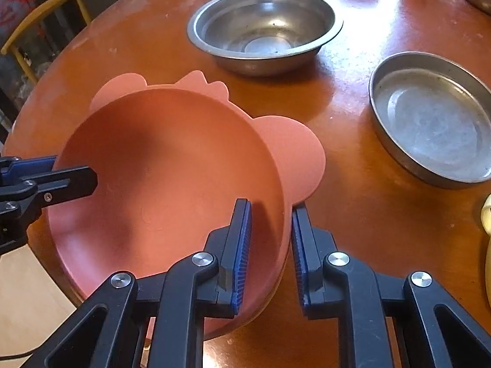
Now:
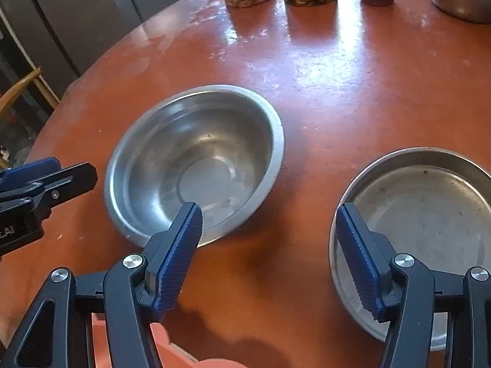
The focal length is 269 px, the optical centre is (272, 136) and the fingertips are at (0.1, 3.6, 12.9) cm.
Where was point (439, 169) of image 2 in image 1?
[449, 79]
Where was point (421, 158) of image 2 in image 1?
[435, 66]
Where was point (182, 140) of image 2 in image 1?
[252, 21]
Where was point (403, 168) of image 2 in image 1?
[420, 69]
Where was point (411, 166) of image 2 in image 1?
[427, 69]
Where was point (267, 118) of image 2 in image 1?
[331, 11]
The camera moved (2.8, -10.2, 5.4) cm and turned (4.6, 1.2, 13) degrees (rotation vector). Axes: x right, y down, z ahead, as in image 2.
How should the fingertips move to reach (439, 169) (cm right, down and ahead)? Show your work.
Same point in image 1: (449, 79)
Lens distortion: too large to triangulate
Depth ≈ 17.4 cm
Right of the camera ≈ 12.7 cm
Down from the camera ≈ 2.5 cm
From the fingertips = (right, down, depth) − fingertips = (12.7, 2.5, 17.4) − (0.1, 3.6, 12.9) = (12.6, -1.1, 4.5) cm
Between the fingers? no
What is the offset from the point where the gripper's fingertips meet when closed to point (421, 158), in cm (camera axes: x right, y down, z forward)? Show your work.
Same point in image 1: (435, 66)
Lens distortion: too large to triangulate
Depth ≈ 17.6 cm
Right of the camera ≈ 11.0 cm
Down from the camera ≈ 1.6 cm
From the fingertips = (right, down, depth) − fingertips = (11.0, 1.6, 17.6) − (0.1, 3.6, 12.9) = (10.9, -2.0, 4.7) cm
Between the fingers? no
